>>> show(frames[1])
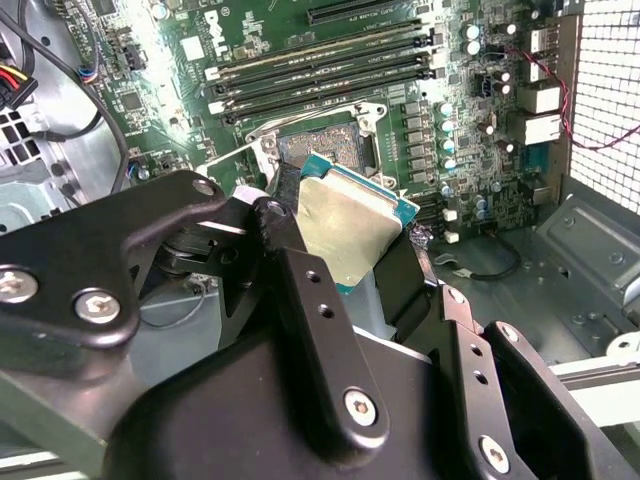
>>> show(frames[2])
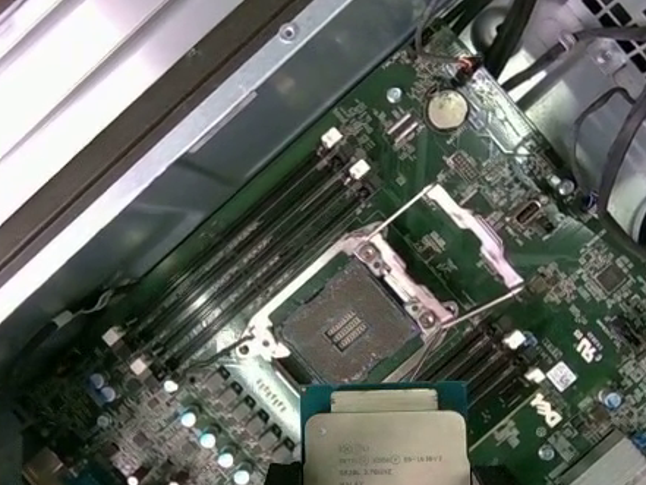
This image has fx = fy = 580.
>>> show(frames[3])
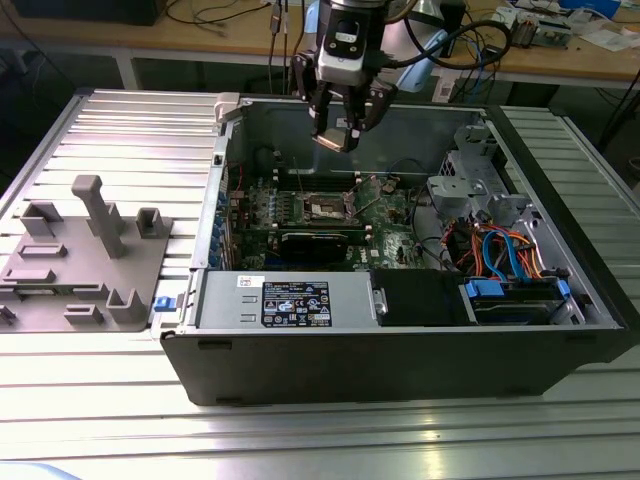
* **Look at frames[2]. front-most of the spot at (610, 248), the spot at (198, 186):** spot at (198, 186)
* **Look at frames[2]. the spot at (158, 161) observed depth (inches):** 6.2
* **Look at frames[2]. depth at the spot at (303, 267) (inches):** 11.9
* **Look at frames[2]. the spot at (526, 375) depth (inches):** 11.3
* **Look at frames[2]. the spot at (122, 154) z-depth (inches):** 6.1
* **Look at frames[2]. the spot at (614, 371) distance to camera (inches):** 11.7
